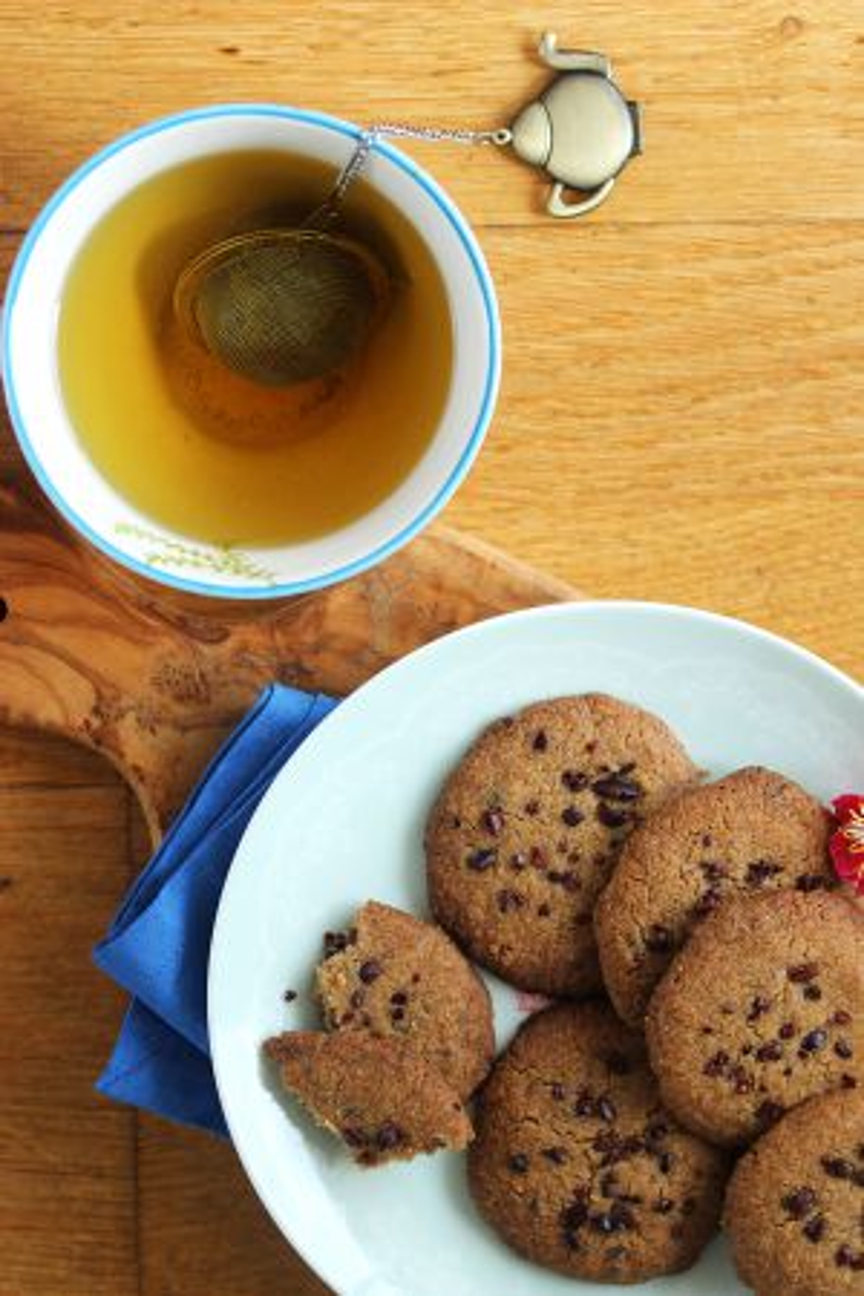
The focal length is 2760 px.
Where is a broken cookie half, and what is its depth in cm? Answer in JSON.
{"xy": [370, 1095], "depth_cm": 59.1}
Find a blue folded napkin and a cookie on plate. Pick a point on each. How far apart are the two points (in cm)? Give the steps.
Blue folded napkin: pixel (188, 917), depth ~ 61.2 cm
Cookie on plate: pixel (545, 833), depth ~ 60.6 cm
Difference across the image ~ 8.1 cm
Depth difference = 61.2 - 60.6 = 0.6 cm
Straight-line distance = sqrt(difference across the image**2 + depth difference**2) = sqrt(8.1**2 + 0.6**2) = 8.1 cm
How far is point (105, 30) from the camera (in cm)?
61.6
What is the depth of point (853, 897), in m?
0.60
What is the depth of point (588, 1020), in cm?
60.7
